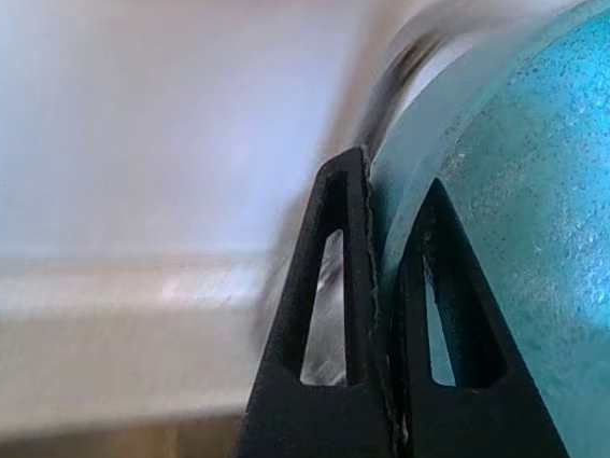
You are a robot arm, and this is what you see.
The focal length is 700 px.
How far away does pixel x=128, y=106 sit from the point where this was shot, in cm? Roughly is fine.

about 47 cm

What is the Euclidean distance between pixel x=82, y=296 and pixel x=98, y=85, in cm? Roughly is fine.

about 18 cm

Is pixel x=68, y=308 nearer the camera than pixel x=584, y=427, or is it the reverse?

pixel x=584, y=427

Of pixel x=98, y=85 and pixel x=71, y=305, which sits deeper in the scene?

pixel x=71, y=305

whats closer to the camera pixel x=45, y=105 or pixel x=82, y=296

pixel x=45, y=105

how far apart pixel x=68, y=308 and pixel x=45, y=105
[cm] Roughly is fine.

about 17 cm

